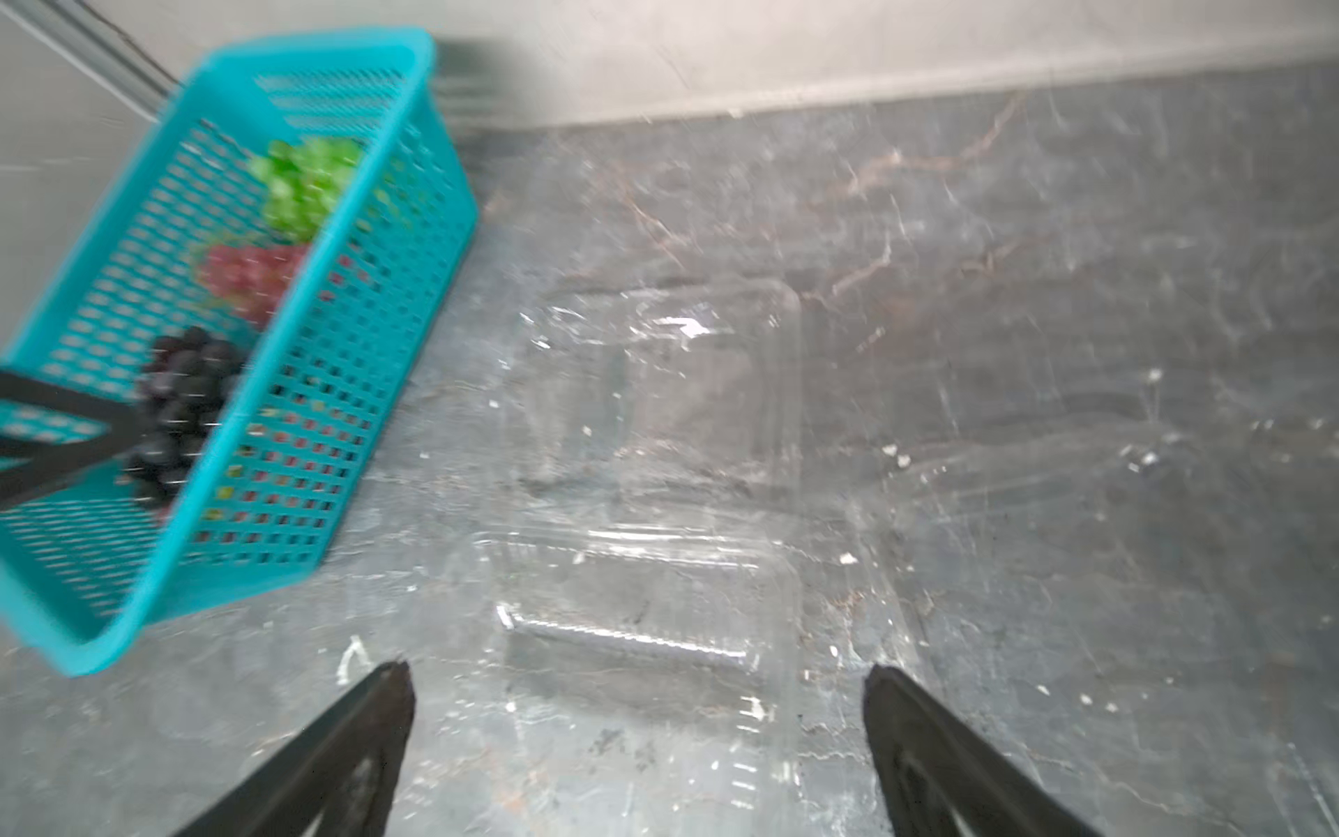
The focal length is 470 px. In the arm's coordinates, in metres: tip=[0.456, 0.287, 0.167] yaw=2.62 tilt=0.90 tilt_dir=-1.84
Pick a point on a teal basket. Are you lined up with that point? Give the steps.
Teal basket: pixel (100, 570)
Going straight down, the gripper lands at: (738, 656)
Error right in the picture ≈ -0.345 m
Error up in the picture ≈ 0.036 m
Picture right, in the arm's axes = (cos(yaw), sin(yaw)) = (cos(2.62), sin(2.62)) = (-0.867, 0.498)
Picture up, in the arm's axes = (-sin(yaw), cos(yaw)) = (-0.498, -0.867)
Move = error right × picture right + error up × picture up = -0.345 × (-0.867, 0.498) + 0.036 × (-0.498, -0.867) = (0.281, -0.203) m
Target = tip + move = (0.456, 0.287) + (0.281, -0.203) = (0.737, 0.084) m
Distance to move = √(0.281² + (-0.203)²) = 0.347 m
Lined up (within 0.02 m)? 0.347 ≥ 0.02, so no
